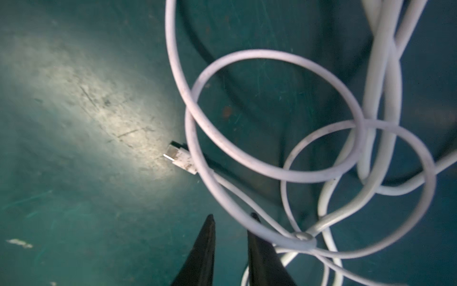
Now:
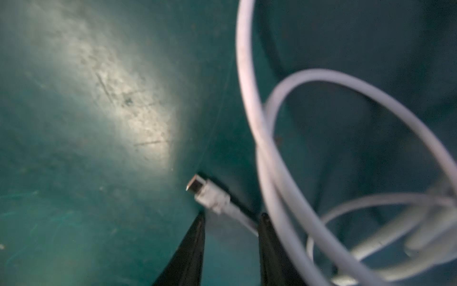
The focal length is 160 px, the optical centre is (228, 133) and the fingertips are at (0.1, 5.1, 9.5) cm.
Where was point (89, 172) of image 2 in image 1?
[88, 166]
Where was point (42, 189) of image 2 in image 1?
[54, 188]
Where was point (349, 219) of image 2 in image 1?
[314, 166]
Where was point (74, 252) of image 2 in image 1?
[88, 241]
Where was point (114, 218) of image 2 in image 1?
[115, 203]
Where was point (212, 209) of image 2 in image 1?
[187, 170]
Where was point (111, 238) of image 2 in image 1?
[116, 222]
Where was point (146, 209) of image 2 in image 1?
[139, 189]
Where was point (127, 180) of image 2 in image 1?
[118, 167]
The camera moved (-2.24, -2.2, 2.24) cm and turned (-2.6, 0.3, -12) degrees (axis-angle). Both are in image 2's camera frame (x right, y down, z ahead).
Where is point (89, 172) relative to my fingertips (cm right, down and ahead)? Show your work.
Match in image 1: (88, 166)
Lens distortion: small
With the camera's turn undone = (88, 166) rotated by (2.6, -0.3, 12) degrees = (84, 129)
Parallax in y = 129 - 172 = -43 px
Pixels from centre = 129 - 133 = -4 px
Depth = (focal length · move down - pixels from centre · move ahead) / parallax = (160 · (-2.2) - (-4) · 2.24) / (-43) = (-352 - (-8.96)) / (-43) = -343.04 / (-43) = 8.0 cm
Right of the camera ≈ -7.0 cm
Down from the camera ≈ 1.8 cm
Offset = (right, down, depth) - fingertips = (-7.0, 1.8, 8.0) - (0.1, 5.1, 9.5) = (-7.1, -3.3, -1.5) cm
Would closing now pinch that exact spot? no
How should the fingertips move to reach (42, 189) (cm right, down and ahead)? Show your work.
Match in image 1: (54, 188)
Lens distortion: small
With the camera's turn undone = (54, 188) rotated by (2.6, -0.3, 12) degrees = (47, 143)
Parallax in y = 143 - 189 = -46 px
Pixels from centre = 143 - 133 = 10 px
Depth = (focal length · move down - pixels from centre · move ahead) / parallax = (160 · (-2.2) - 10 · 2.24) / (-46) = (-352 - 22.4) / (-46) = -374.4 / (-46) = 8.1 cm
Right of the camera ≈ -9.5 cm
Down from the camera ≈ 2.7 cm
Offset = (right, down, depth) - fingertips = (-9.5, 2.7, 8.1) - (0.1, 5.1, 9.5) = (-9.6, -2.4, -1.4) cm
Would closing now pinch that exact spot? no
